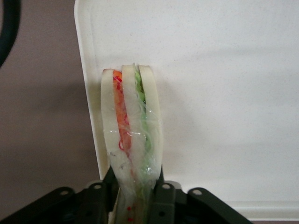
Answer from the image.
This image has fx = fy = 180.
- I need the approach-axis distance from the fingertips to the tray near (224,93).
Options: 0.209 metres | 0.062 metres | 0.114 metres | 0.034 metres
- 0.034 metres
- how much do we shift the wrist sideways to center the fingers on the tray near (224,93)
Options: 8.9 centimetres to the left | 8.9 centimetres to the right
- 8.9 centimetres to the right
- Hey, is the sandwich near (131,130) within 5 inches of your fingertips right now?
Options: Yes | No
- Yes
